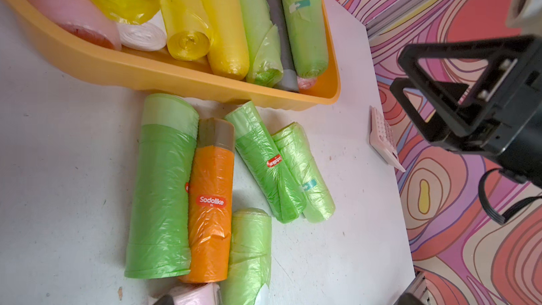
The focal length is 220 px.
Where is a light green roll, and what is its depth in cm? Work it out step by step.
Pixel: (290, 139)
Opposite edges: (284, 127), (323, 220)
Apparent span = √((323 - 284)² + (220 - 127)²) = 101 px
Actual span ≈ 13.4 cm
Depth = focal length · actual span / apparent span = 220 · 13.4 / 101 = 29.2 cm
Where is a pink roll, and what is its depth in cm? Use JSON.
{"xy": [61, 2], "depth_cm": 15.0}
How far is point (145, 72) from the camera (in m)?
0.163
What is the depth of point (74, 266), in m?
0.169
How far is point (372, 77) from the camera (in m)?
0.644
